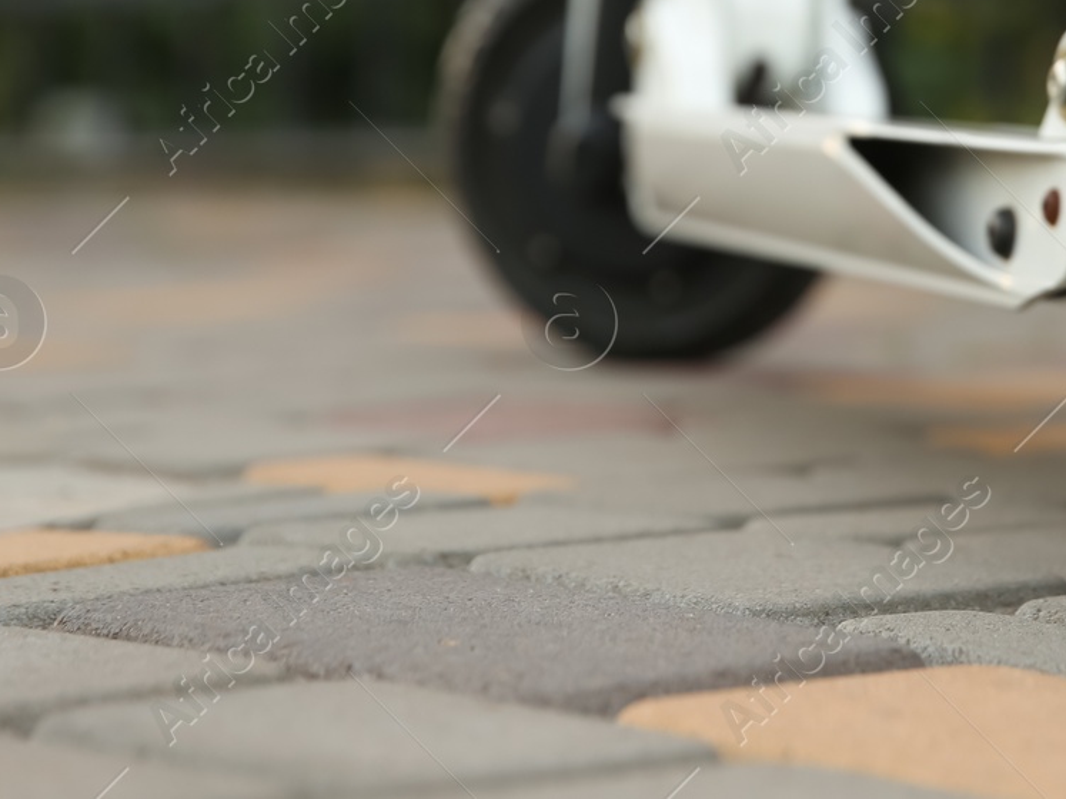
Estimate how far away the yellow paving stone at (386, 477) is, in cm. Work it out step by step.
Endpoints: (249, 467), (565, 486)
Real size ≈ 11.1 cm
Size in pixels = √((565 - 249)² + (486 - 467)²) = 317 px
Focal length ≈ 5170 px
Depth = focal length × real size / size in pixels = 5170 × 11.1 / 317 = 181.0 cm
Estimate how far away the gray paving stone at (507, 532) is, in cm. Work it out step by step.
Endpoints: (239, 545), (682, 514)
Real size ≈ 14.5 cm
Size in pixels = √((682 - 239)² + (545 - 514)²) = 444 px
Depth = focal length × real size / size in pixels = 5170 × 14.5 / 444 = 168.8 cm
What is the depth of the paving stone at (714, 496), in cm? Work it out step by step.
Endpoints: (516, 508), (959, 482)
Real size ≈ 15.3 cm
Size in pixels = √((959 - 516)² + (508 - 482)²) = 444 px
Depth = focal length × real size / size in pixels = 5170 × 15.3 / 444 = 178.2 cm
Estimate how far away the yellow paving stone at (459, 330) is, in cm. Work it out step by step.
Endpoints: (381, 330), (522, 330)
Real size ≈ 6.4 cm
Size in pixels = 522 - 381 = 141 px
Depth = focal length × real size / size in pixels = 5170 × 6.4 / 141 = 234.7 cm
